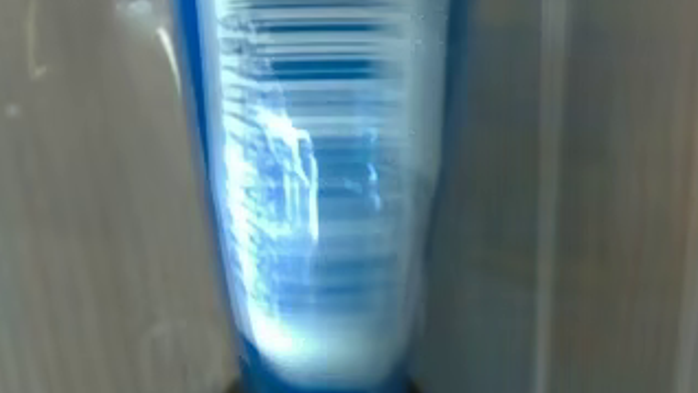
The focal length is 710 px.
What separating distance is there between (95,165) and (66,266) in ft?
0.084

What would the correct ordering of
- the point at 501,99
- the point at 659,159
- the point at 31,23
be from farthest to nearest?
the point at 659,159
the point at 501,99
the point at 31,23

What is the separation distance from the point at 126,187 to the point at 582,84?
0.417ft

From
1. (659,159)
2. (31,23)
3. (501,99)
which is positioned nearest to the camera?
(31,23)

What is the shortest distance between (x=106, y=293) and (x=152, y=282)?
0.011m

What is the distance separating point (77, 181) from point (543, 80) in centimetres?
12.4

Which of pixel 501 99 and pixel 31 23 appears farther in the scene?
pixel 501 99

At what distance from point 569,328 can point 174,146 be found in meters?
0.136

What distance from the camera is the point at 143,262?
0.173 m

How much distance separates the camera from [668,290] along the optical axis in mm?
237

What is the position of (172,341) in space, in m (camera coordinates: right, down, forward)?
(-0.045, 0.037, 0.182)

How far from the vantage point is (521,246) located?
0.692 feet

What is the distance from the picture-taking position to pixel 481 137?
0.642 ft

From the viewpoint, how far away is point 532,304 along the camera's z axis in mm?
219

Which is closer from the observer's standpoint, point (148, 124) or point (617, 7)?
point (148, 124)

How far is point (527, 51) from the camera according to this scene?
0.193m

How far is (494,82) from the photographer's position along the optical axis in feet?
0.630

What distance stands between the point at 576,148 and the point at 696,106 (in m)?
0.043

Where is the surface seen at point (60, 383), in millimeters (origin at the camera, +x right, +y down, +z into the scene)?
(-71, 46, 175)

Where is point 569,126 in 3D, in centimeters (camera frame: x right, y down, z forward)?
(6.2, -2.0, 20.4)

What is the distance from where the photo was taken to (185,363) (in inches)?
7.27

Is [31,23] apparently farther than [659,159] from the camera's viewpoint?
No

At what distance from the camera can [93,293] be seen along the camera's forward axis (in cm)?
17.1
